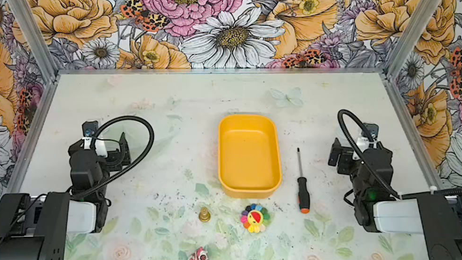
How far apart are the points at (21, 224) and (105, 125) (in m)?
0.30
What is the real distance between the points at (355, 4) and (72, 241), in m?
1.03
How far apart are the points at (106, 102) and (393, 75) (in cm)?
99.8
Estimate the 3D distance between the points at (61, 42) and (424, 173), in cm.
118.0
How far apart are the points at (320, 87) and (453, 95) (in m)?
0.38
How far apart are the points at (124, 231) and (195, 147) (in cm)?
29.9
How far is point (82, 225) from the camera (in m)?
0.65
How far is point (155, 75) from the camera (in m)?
1.24
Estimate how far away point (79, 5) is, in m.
1.08
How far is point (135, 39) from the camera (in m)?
1.18
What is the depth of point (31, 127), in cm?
114.9
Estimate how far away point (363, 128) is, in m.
0.78
